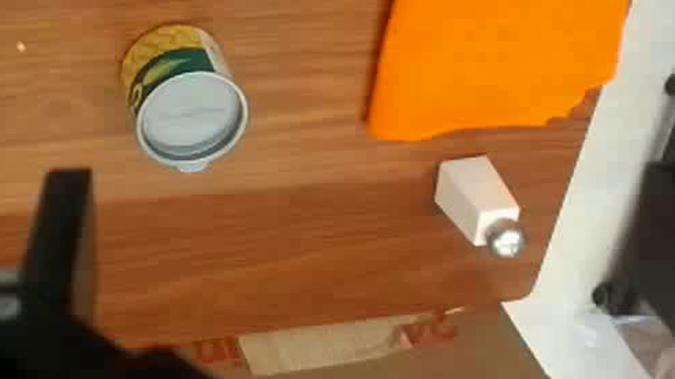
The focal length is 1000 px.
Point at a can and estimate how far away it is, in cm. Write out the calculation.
Location: (182, 93)
Edges: (146, 33), (213, 160)
Apparent span = √((213 − 146)² + (160 − 33)²) = 144 px
Physical span ≈ 8.8 cm
Distance from the camera = focal length × physical span / apparent span = 1000 × 8.8 / 144 = 61.1 cm
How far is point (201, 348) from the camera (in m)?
0.772
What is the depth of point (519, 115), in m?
0.699
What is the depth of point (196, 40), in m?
0.599
